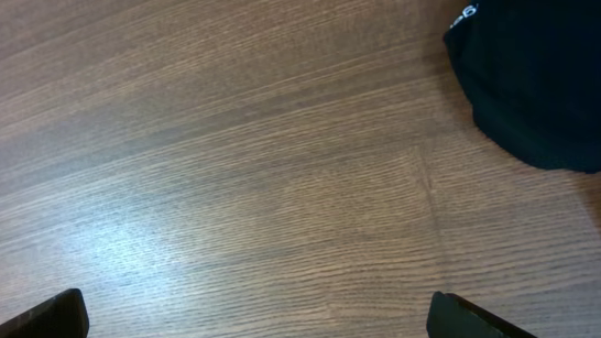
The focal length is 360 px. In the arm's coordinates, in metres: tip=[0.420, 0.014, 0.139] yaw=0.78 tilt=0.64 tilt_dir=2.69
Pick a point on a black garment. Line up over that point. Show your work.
Black garment: at (534, 47)
Where the gripper would land: (318, 266)
Offset right in the image: about 0.127 m
Offset up in the image: about 0.126 m
Image right, in the arm's axes = (cos(yaw), sin(yaw)) = (cos(0.78), sin(0.78)) = (0.711, 0.703)
Image up, in the arm's axes = (-sin(yaw), cos(yaw)) = (-0.703, 0.711)
Move = offset right * image right + offset up * image up = 0.127 * (0.711, 0.703) + 0.126 * (-0.703, 0.711) = (0.002, 0.179) m
Target = tip + move = (0.420, 0.014) + (0.002, 0.179) = (0.422, 0.193) m
Distance to move = sqrt(0.002^2 + 0.179^2) = 0.179 m
Lined up already (within 0.02 m)? 0.179 >= 0.02, so no
